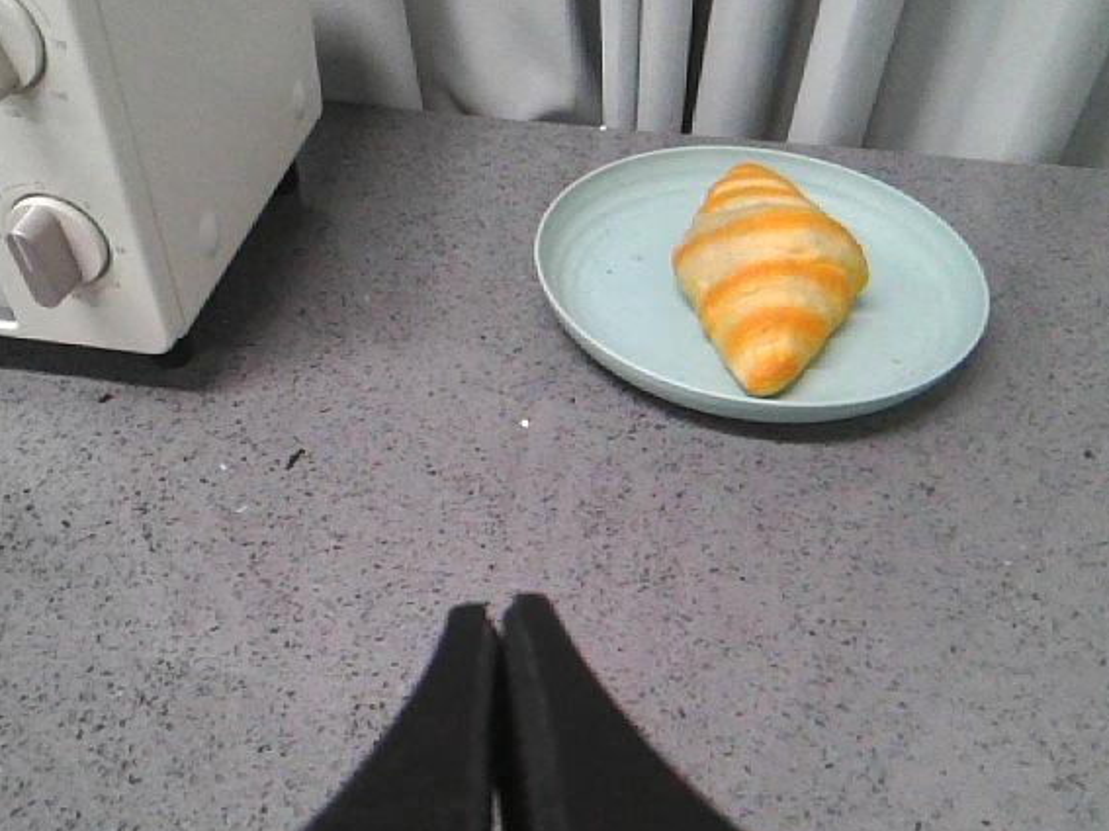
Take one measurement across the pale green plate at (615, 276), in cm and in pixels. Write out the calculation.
Physical size ≈ 19.9 cm
Edge pixels: (535, 247), (986, 323)
Size in the image = sqrt((986 - 535)^2 + (323 - 247)^2) = 457 px
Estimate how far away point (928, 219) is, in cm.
46.7
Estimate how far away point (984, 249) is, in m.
0.497
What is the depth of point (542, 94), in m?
0.616
